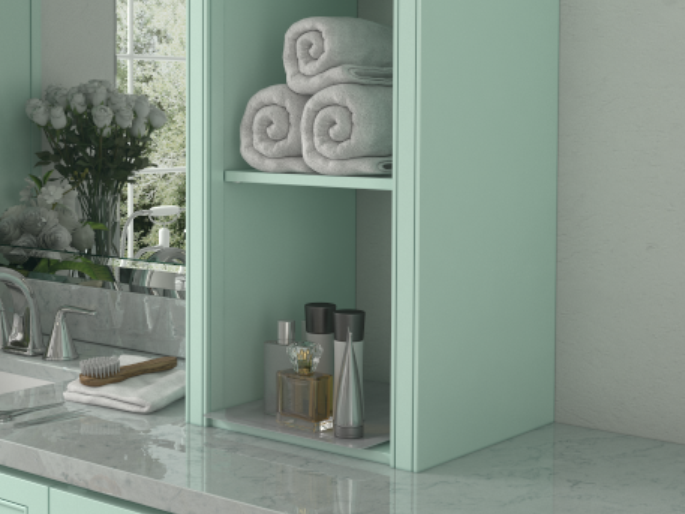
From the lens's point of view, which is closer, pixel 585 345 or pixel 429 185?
pixel 429 185

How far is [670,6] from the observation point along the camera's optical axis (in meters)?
2.24

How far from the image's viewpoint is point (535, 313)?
2367 millimetres

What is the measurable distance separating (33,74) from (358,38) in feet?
4.18

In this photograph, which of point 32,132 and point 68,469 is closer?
point 68,469

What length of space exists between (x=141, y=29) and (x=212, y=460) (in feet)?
4.02

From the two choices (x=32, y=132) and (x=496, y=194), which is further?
(x=32, y=132)

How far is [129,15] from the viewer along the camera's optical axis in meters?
3.02

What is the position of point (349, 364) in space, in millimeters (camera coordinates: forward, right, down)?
(2202, 11, 176)

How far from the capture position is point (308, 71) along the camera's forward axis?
2233 millimetres

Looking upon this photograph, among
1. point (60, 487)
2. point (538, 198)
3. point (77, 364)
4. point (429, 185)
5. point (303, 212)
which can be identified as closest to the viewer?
point (429, 185)

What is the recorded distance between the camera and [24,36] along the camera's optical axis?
3.25 metres

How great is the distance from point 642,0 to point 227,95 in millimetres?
736

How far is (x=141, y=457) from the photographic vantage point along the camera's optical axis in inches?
85.2

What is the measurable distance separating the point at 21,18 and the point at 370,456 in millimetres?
1653

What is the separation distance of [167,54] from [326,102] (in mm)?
867

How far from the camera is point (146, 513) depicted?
208 cm

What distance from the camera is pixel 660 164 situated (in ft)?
7.47

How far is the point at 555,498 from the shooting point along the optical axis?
6.50 ft

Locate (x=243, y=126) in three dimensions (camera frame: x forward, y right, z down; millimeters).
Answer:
(2306, -173, -228)

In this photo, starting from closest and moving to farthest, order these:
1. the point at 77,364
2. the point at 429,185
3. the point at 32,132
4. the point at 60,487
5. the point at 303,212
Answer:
the point at 429,185, the point at 60,487, the point at 303,212, the point at 77,364, the point at 32,132

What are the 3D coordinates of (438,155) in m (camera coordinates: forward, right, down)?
(2.08, 0.15, -0.16)

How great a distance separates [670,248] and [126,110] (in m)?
1.35
